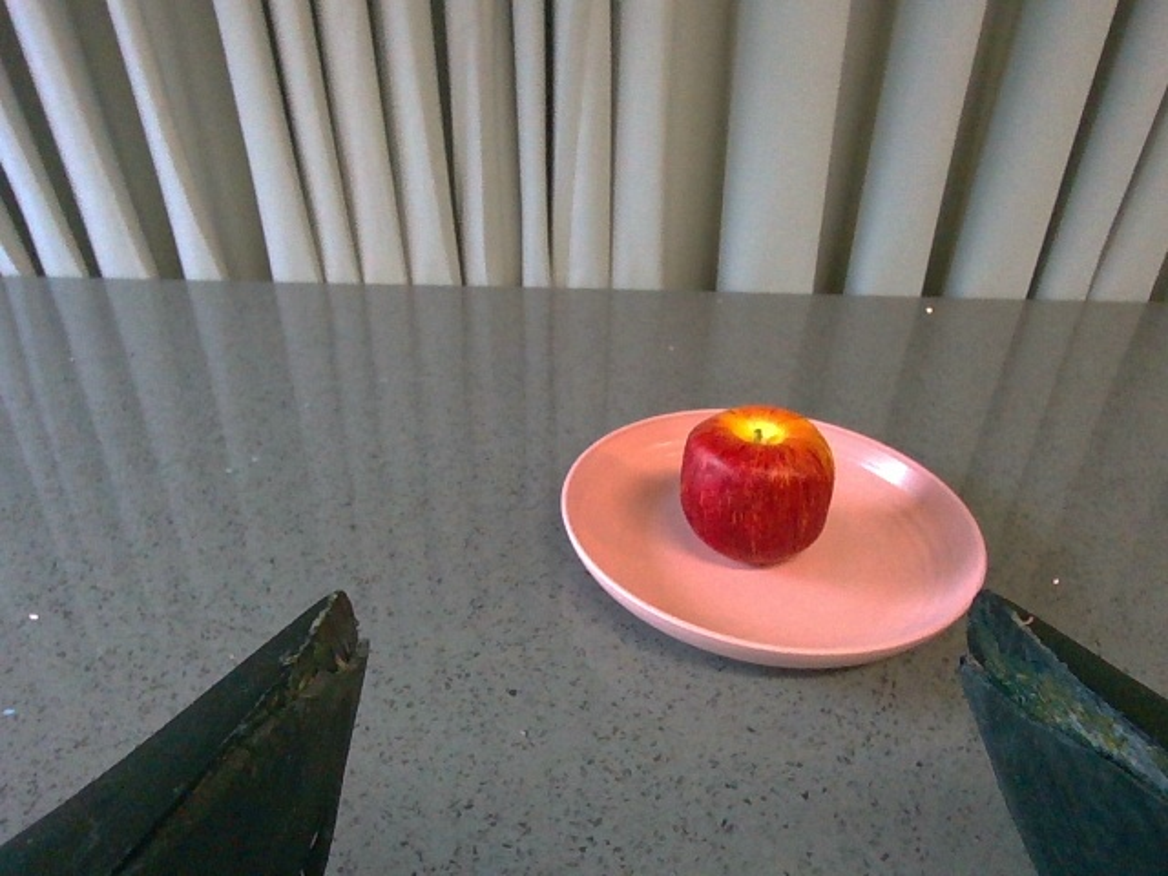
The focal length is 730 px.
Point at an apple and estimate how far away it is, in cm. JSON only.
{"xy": [758, 482], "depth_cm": 30.3}
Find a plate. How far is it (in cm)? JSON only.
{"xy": [858, 584], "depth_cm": 32.9}
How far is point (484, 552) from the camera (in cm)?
35.5
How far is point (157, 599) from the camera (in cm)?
32.0
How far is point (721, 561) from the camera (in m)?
0.342
